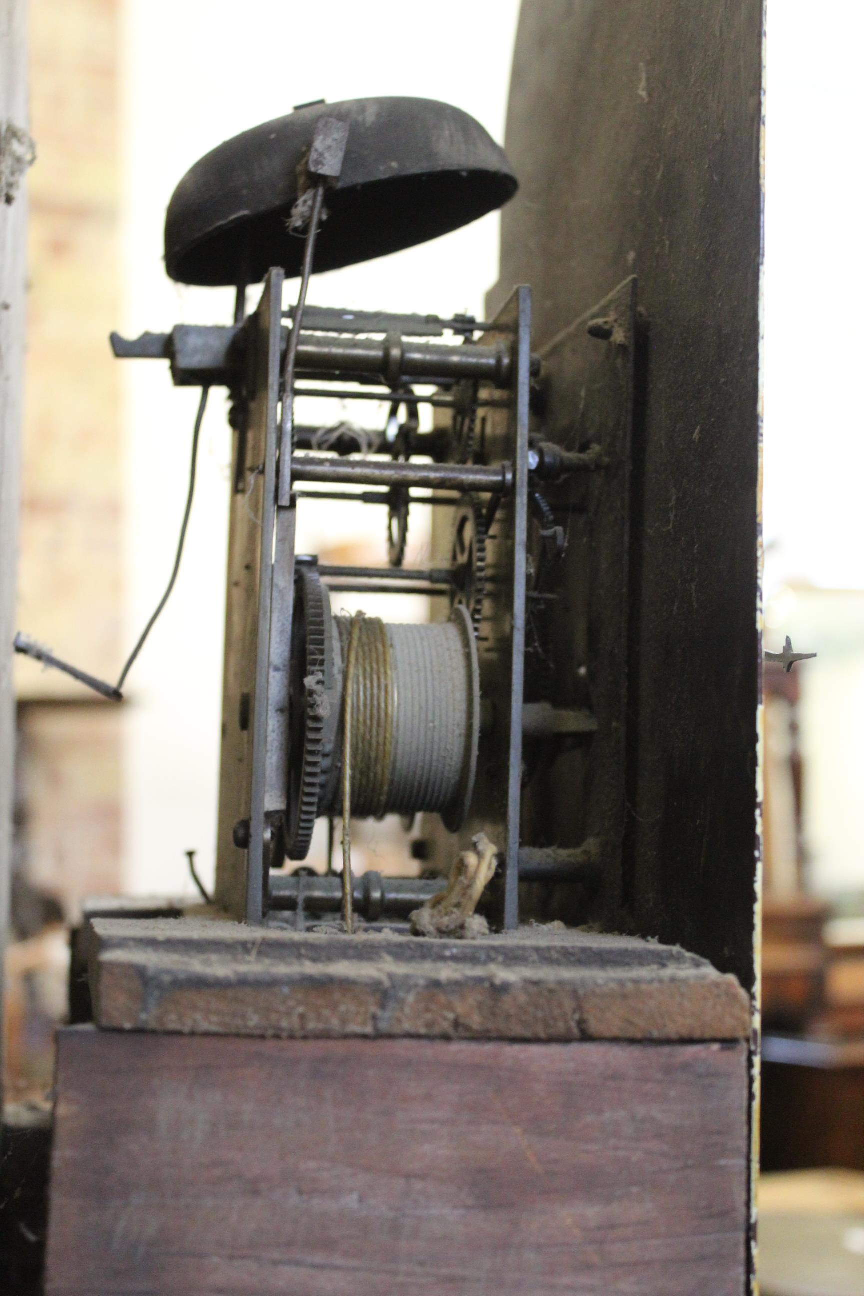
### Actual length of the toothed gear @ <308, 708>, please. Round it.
roughly 7 cm

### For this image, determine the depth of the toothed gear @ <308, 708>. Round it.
roughly 46 cm

